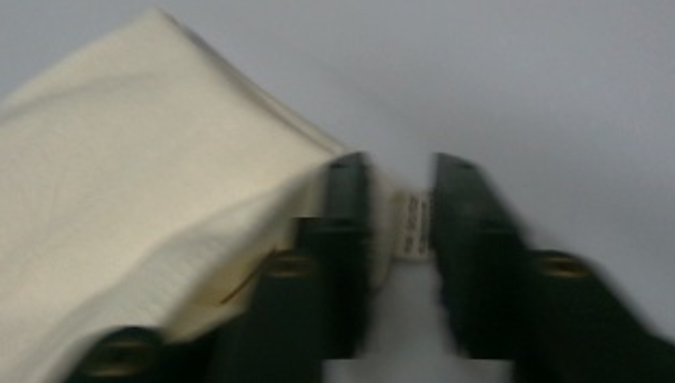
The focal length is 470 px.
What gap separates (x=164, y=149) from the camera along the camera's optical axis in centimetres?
15.6

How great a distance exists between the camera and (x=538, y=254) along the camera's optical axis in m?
0.074

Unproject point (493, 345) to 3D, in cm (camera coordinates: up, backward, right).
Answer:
(-2.5, -7.6, 2.5)

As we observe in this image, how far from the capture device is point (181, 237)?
132mm

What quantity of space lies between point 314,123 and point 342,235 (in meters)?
0.078

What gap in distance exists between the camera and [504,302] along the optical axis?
0.075 metres

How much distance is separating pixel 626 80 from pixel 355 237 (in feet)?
0.392

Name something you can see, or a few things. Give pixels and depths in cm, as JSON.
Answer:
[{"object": "cloth", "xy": [93, 203], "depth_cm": 15.0}, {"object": "small white label", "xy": [413, 229], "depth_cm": 11.6}]

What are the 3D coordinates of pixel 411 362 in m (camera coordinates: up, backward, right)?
(-0.042, -0.117, 0.019)

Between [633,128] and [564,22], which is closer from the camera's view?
[633,128]

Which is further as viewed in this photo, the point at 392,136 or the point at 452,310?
the point at 392,136

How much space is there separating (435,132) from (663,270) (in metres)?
0.072

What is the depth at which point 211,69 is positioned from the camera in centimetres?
16.9

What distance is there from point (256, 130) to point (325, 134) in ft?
0.073

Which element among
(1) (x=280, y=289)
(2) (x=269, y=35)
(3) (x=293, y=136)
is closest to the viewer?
(1) (x=280, y=289)

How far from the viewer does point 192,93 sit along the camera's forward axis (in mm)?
165

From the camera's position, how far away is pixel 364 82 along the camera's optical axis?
15.8 cm

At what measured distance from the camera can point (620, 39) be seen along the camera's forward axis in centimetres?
15.2
